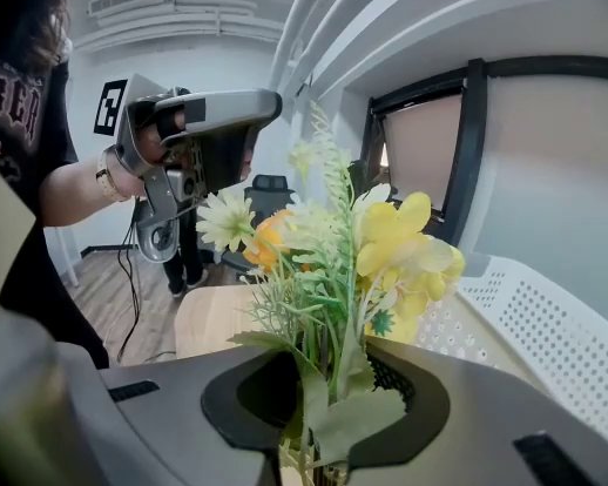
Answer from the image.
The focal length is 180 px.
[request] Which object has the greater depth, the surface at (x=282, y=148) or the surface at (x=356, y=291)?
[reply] The surface at (x=282, y=148).
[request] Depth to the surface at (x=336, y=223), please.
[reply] 10.1 centimeters.
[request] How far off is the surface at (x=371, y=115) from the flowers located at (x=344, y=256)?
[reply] 167.3 centimeters.
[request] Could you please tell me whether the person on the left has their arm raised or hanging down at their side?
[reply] The person's forearm is raised and held out in front of them.
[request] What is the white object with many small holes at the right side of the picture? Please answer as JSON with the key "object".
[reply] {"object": "white plastic basket"}
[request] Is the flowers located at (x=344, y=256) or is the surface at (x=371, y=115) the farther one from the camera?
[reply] The surface at (x=371, y=115).
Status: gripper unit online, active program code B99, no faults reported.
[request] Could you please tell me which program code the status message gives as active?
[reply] Program code B99
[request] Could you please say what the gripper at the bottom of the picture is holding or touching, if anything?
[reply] The gripper is around the stems and leaves of a bunch of flowers.
